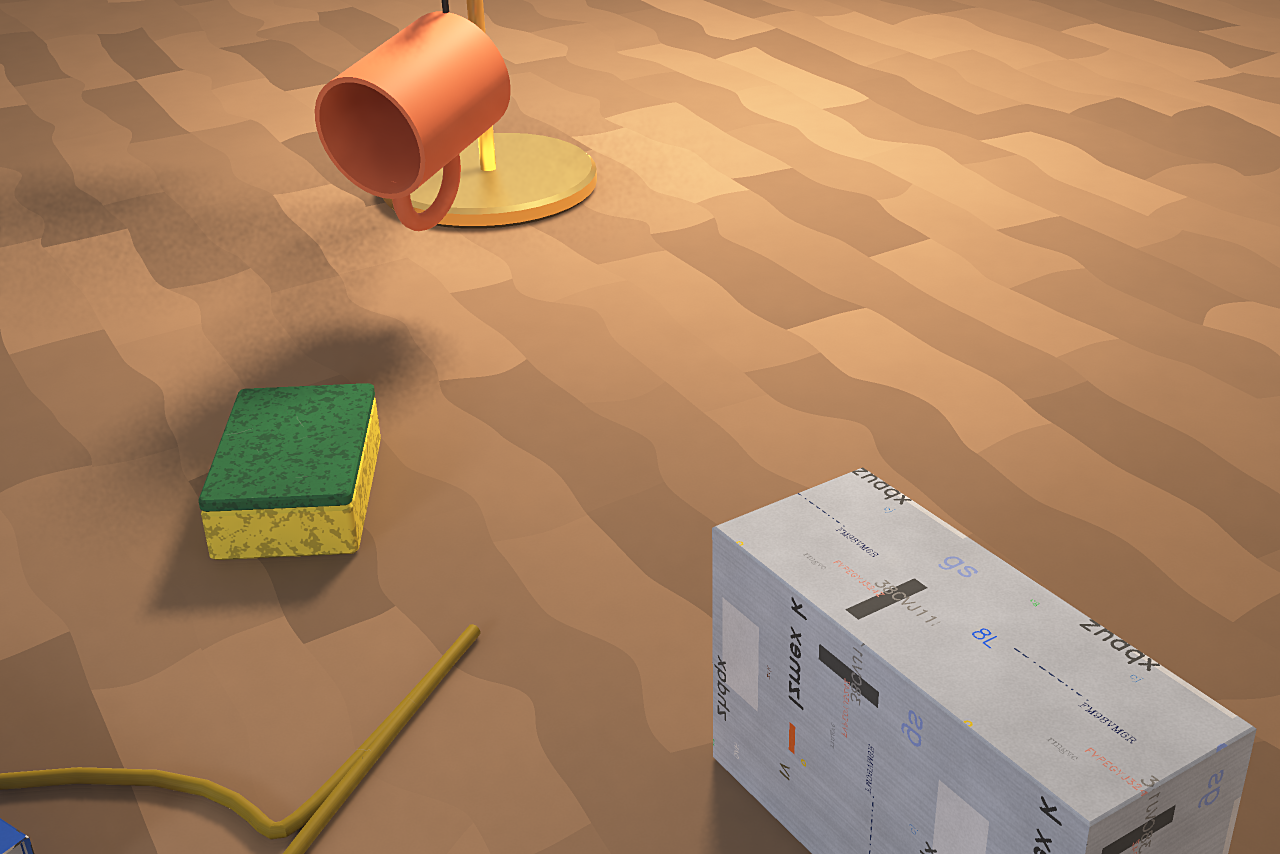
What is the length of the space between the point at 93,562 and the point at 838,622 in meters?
0.370

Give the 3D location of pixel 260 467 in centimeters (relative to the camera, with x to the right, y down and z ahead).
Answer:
(-16.8, 1.8, 68.4)

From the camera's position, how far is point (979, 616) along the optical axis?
46.5 cm

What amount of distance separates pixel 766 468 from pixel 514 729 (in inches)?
8.23

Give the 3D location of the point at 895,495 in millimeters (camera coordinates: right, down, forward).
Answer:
(86, 23, 524)

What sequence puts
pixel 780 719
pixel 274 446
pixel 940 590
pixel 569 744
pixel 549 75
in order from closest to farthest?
pixel 940 590 < pixel 780 719 < pixel 569 744 < pixel 274 446 < pixel 549 75

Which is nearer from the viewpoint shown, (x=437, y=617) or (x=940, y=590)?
(x=940, y=590)

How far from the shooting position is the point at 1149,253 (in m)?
0.930

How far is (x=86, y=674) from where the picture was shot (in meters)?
0.614

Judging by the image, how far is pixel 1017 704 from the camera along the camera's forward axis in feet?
1.413

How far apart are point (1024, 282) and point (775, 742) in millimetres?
462

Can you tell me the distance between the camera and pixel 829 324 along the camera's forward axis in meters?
0.860

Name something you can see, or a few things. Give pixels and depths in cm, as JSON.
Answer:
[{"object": "mug", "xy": [434, 98], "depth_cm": 78.9}]

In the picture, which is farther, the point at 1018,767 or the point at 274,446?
the point at 274,446

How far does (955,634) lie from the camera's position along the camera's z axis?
0.458 m

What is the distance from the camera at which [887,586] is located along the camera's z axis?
48.0 centimetres

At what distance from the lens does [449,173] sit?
0.865 metres

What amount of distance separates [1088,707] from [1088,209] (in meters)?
0.624
